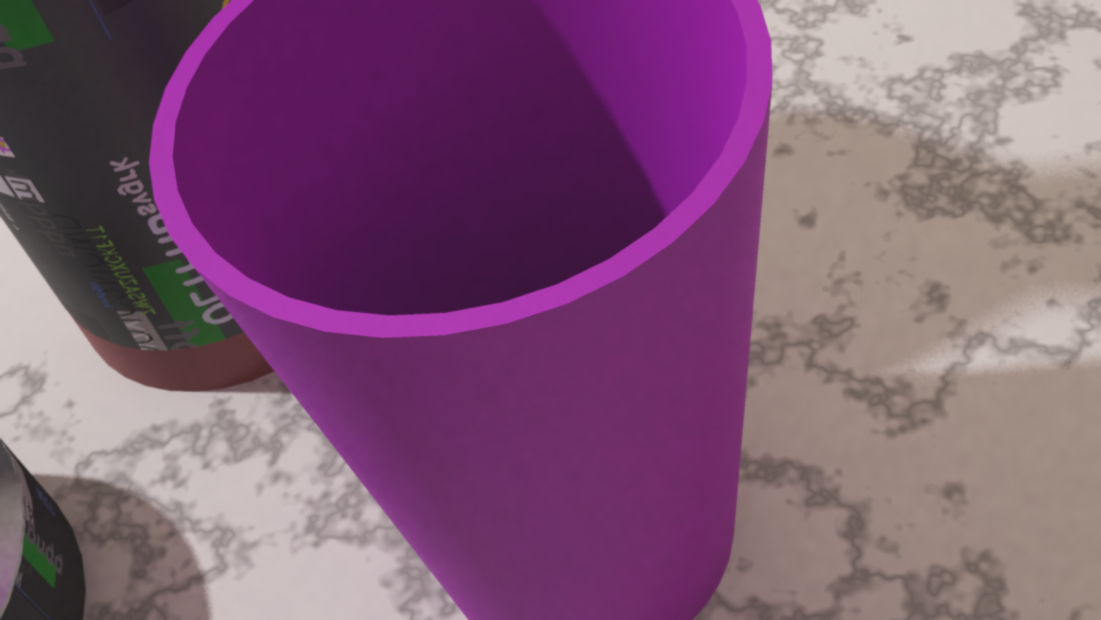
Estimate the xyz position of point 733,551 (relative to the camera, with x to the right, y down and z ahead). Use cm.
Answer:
(3.3, 4.3, 25.5)

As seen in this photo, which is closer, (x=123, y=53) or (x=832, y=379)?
(x=123, y=53)

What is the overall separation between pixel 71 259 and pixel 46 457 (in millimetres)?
50

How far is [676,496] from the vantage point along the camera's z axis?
0.672 ft

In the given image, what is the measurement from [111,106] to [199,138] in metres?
0.059

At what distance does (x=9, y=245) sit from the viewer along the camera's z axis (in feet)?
1.100

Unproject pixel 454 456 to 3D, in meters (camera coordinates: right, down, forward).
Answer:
(-0.012, 0.018, 0.177)

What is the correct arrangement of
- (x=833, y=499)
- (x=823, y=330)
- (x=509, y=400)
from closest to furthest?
(x=509, y=400), (x=833, y=499), (x=823, y=330)

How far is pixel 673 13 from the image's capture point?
0.640 ft

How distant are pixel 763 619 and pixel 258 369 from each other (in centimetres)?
11.7

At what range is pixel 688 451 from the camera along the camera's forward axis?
197mm

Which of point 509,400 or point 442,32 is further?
point 442,32

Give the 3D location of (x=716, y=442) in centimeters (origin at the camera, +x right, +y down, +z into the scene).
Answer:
(2.4, 1.9, 20.5)

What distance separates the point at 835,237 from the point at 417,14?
12.0 cm

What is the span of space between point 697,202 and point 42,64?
12.3cm

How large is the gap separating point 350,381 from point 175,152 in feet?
0.128

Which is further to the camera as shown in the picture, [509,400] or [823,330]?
[823,330]

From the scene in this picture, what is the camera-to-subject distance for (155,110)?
24.2 centimetres

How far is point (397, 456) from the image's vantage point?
7.16 inches

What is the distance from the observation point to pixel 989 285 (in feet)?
0.924

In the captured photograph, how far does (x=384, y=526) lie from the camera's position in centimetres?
27.1

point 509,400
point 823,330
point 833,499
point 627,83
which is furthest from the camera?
point 823,330

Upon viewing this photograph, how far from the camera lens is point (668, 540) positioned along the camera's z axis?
0.704ft
